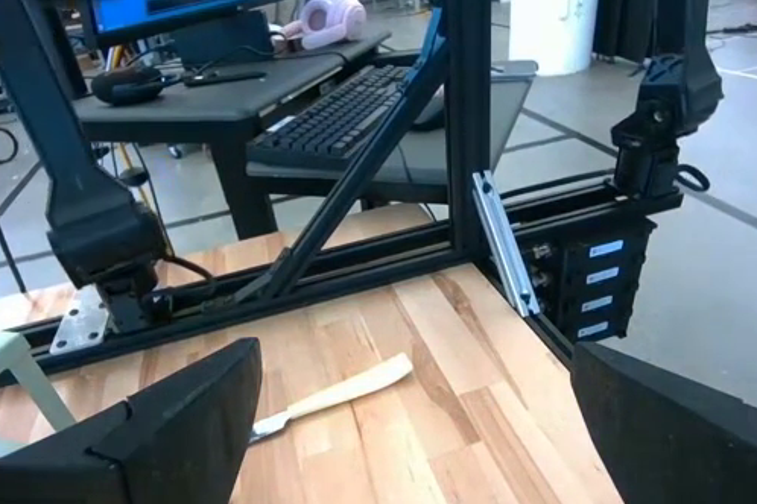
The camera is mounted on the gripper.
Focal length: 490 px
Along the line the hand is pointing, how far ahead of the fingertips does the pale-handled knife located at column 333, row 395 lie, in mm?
251 mm
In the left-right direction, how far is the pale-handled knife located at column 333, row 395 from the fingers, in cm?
4.4 cm left
